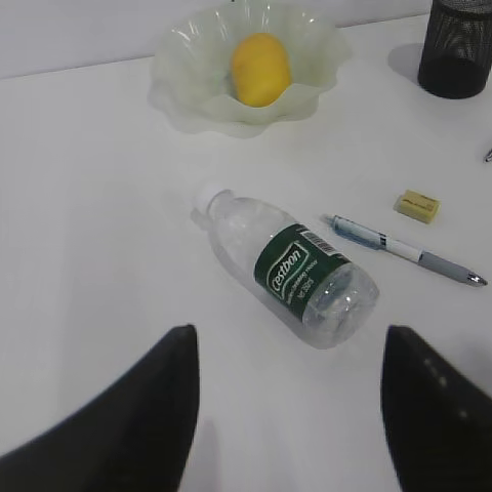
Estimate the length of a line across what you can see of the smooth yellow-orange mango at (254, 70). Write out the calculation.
Real span ≈ 6.3 cm
Edges: (232, 74), (288, 65)
Span in the image = √((288 − 232)² + (74 − 65)²) = 57 px
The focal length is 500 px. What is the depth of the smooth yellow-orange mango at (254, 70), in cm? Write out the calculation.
Depth = focal length × real span ÷ span in the image = 500 × 6.3 ÷ 57 = 55.3 cm
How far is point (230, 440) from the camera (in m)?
0.34
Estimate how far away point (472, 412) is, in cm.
8.1
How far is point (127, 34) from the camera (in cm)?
62.5
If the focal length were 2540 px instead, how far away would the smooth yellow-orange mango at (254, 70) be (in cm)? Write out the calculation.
Depth = focal length × real span ÷ span in the image = 2540 × 6.3 ÷ 57 = 280.7 cm
